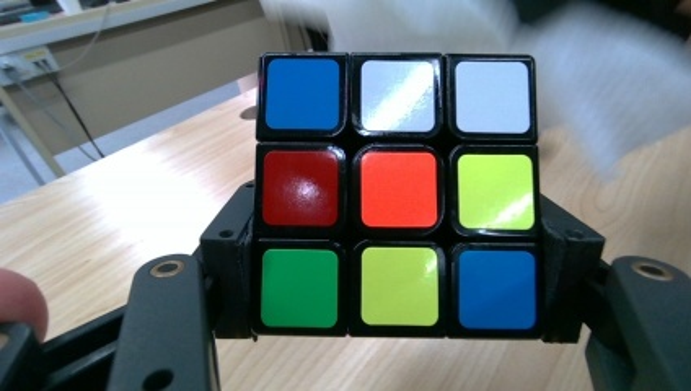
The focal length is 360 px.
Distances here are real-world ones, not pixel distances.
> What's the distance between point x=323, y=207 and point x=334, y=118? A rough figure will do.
My estimate is 2 centimetres.
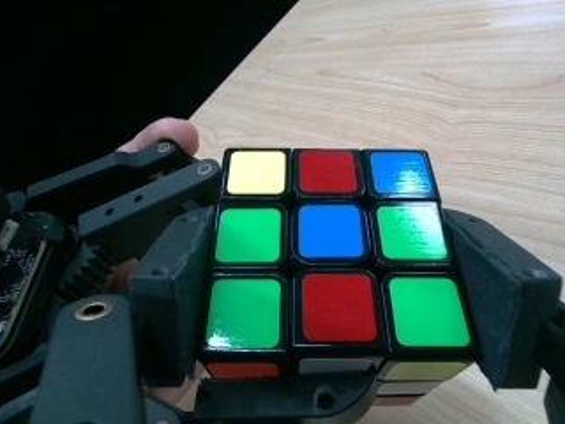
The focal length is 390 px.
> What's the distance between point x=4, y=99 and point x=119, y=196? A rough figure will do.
My estimate is 75 centimetres.
